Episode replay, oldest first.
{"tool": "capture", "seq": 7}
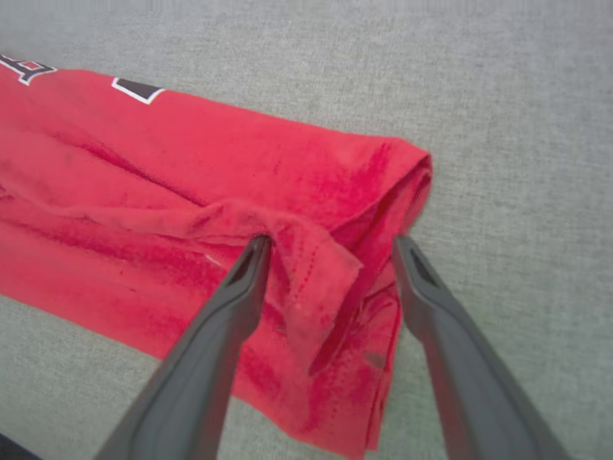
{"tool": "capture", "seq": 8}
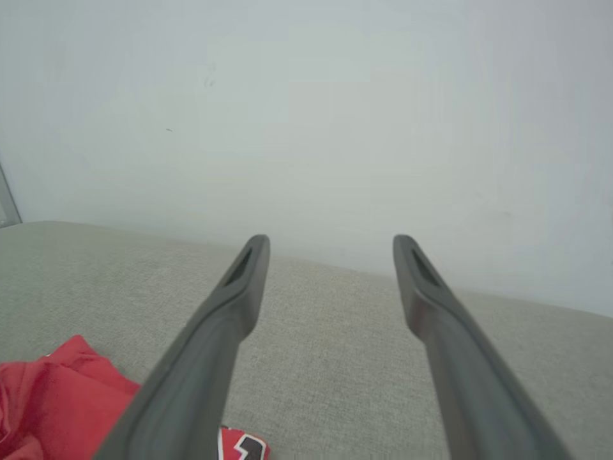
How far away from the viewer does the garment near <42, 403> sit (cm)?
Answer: Depth: 23.2 centimeters.
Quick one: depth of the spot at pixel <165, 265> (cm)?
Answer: I'd say 46.1 centimeters.
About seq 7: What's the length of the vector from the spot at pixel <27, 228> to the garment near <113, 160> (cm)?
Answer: 6.1 centimeters or so.
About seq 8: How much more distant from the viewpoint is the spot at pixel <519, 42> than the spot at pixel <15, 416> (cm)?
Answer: That's about 20.7 centimeters.
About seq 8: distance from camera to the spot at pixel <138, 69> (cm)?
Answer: Maybe 63.9 centimeters.
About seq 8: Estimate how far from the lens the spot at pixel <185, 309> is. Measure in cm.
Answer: Maybe 36.1 centimeters.
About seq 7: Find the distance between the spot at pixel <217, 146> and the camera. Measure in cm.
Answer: Around 15.2 centimeters.
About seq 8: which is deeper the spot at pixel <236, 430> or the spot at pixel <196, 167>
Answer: The spot at pixel <196, 167> is the farther one.
